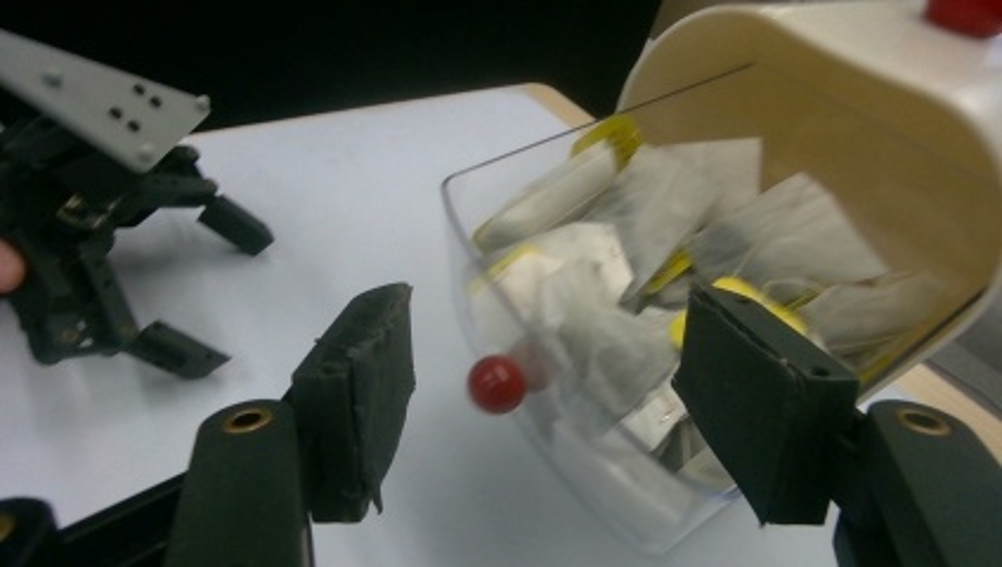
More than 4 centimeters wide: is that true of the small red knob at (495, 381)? no
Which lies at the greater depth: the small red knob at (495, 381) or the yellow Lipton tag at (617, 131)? yellow Lipton tag
